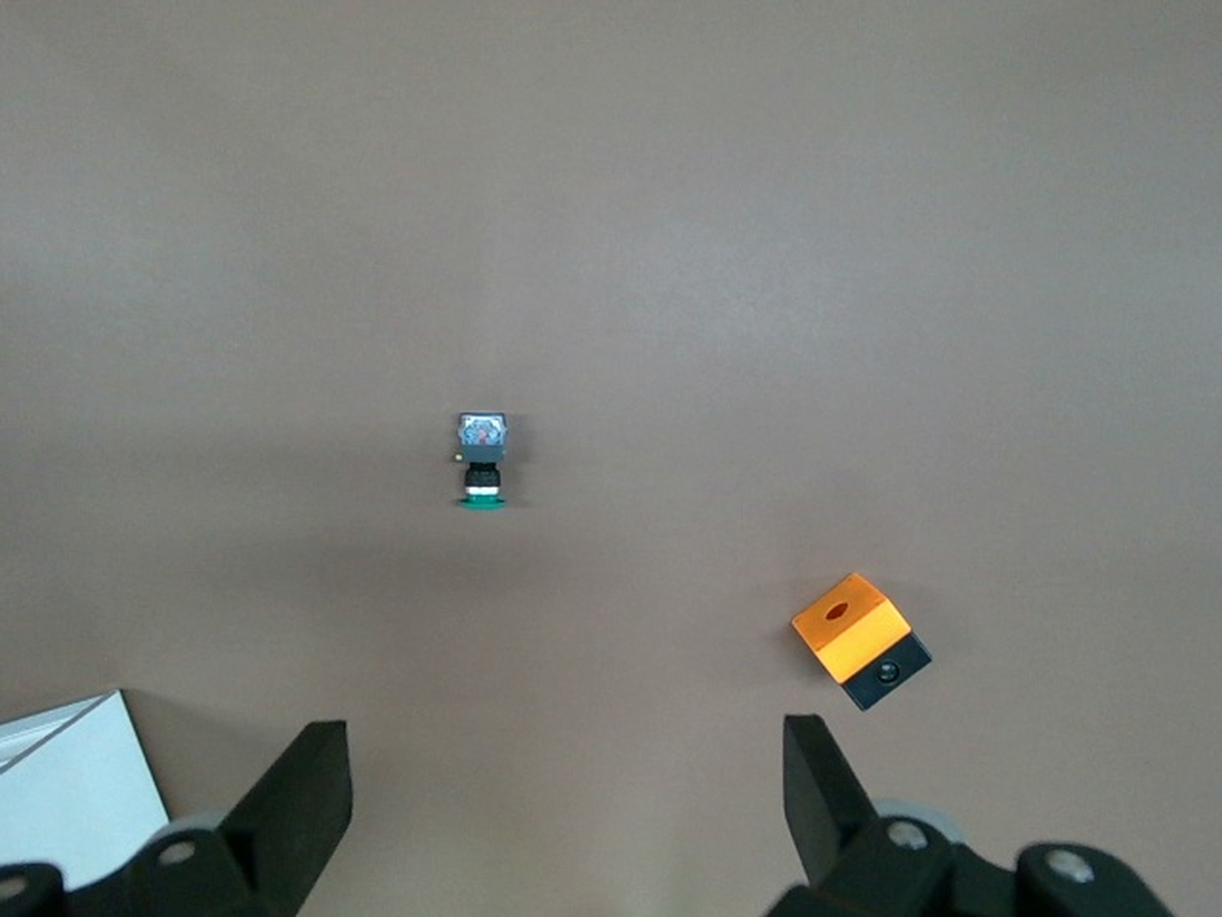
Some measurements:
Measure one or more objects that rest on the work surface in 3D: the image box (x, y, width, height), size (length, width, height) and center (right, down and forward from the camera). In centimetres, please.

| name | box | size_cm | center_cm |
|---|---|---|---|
| orange and black block | [792, 573, 140, 136] | [7.5, 7.1, 7.4] | [20.3, 14.6, 61.1] |
| small teal electronic component | [456, 413, 52, 99] | [7.7, 3.5, 3.0] | [-10.3, 0.1, 60.4] |

